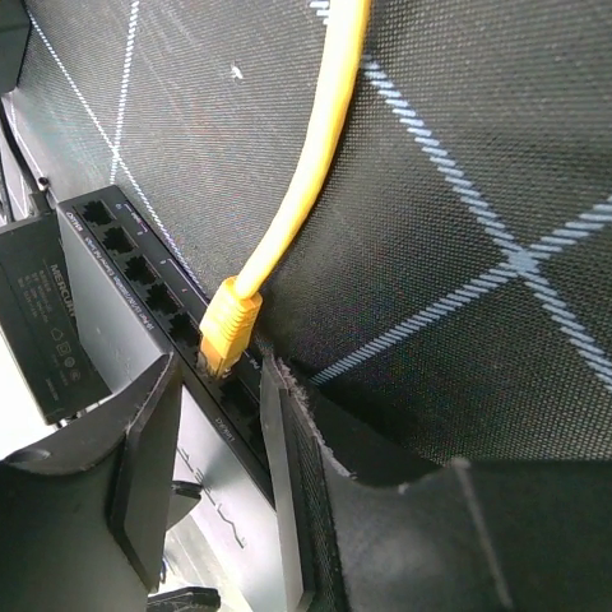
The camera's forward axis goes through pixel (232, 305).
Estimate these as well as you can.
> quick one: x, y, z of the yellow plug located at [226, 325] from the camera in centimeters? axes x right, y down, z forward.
[-0.2, 0.6, 13.8]
